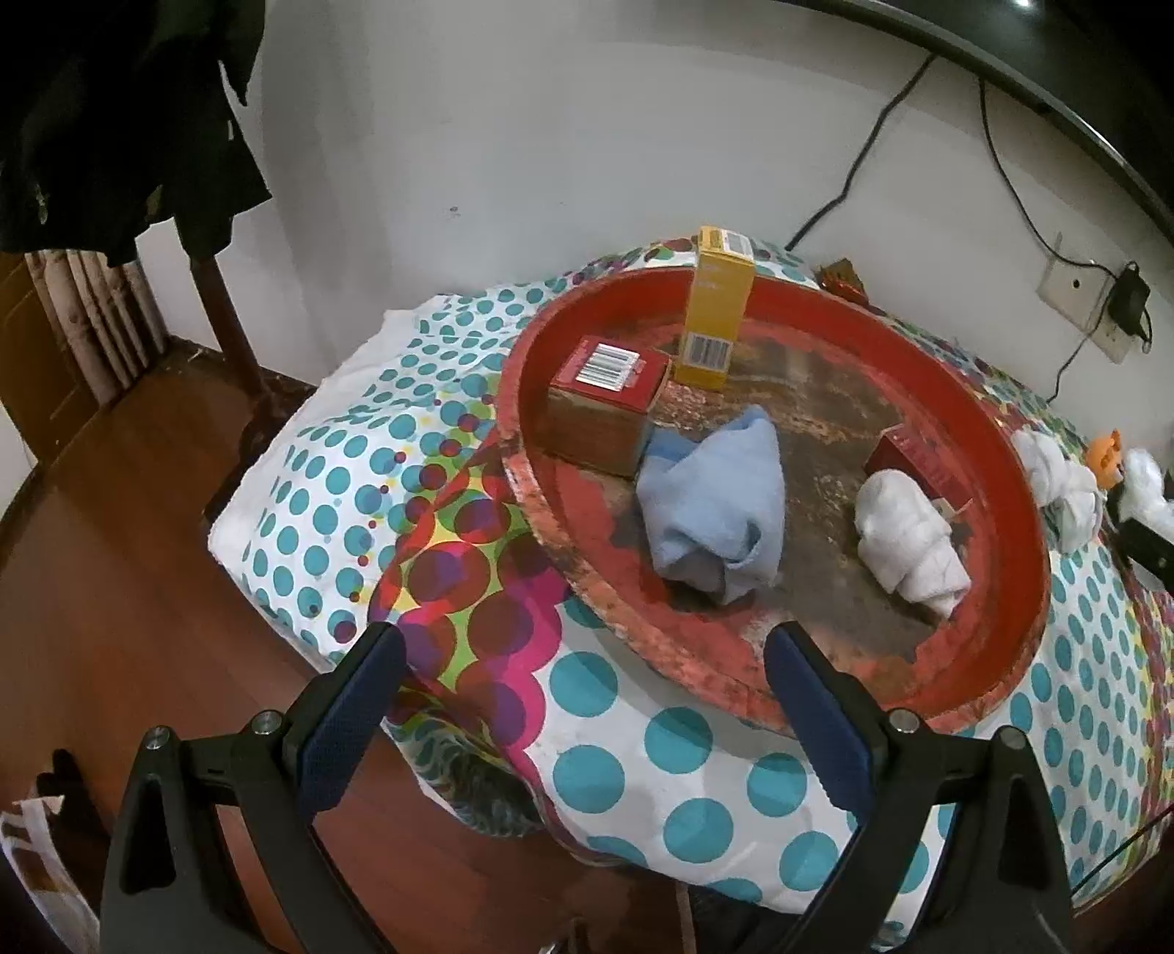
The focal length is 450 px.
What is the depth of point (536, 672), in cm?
15.4
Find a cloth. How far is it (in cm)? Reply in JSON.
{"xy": [907, 548], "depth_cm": 15.8}
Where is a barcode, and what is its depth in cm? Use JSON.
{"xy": [609, 365], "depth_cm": 19.4}
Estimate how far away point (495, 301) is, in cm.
55.7
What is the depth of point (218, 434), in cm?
108.9
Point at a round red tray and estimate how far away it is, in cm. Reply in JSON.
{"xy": [833, 376], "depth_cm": 28.6}
